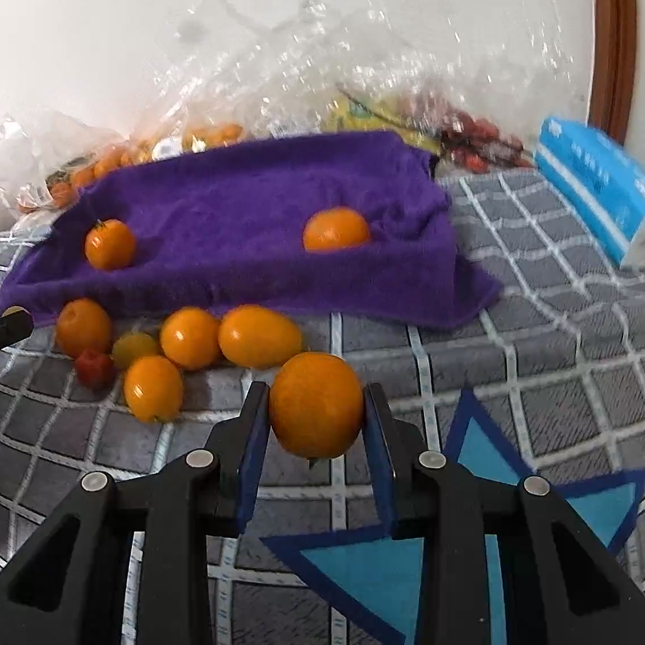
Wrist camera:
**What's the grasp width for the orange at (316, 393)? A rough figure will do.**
3 centimetres.

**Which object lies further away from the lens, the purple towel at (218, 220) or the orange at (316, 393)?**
The purple towel.

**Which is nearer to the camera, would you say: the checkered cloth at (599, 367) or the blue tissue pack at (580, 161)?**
The checkered cloth.

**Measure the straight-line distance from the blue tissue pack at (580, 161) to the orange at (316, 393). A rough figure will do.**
29 centimetres.

